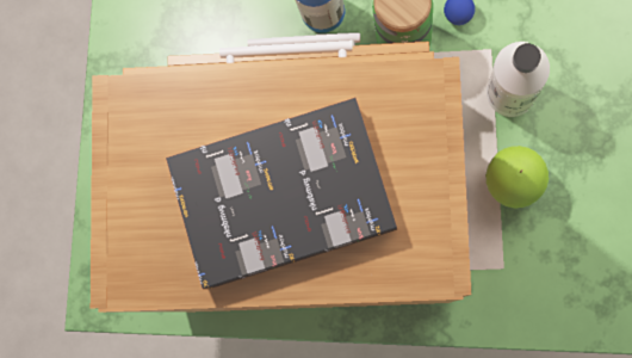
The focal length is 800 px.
(1) What's the camera depth reading for the ball located at [459, 8], in centimetres?
Solution: Depth: 99.3cm.
(2) Which is nearer to the camera, would you say: the bottle located at [518, 79] or the spot at pixel [85, 133]?
Solution: It's the bottle located at [518, 79].
(3) From the camera's point of view, which is nearer: the spot at pixel [532, 61] or the spot at pixel [104, 277]?
Solution: The spot at pixel [104, 277], it seems.
(4) Now determine: the spot at pixel [344, 210] or the jar located at [403, 11], which is farther from the camera?
Solution: the jar located at [403, 11]
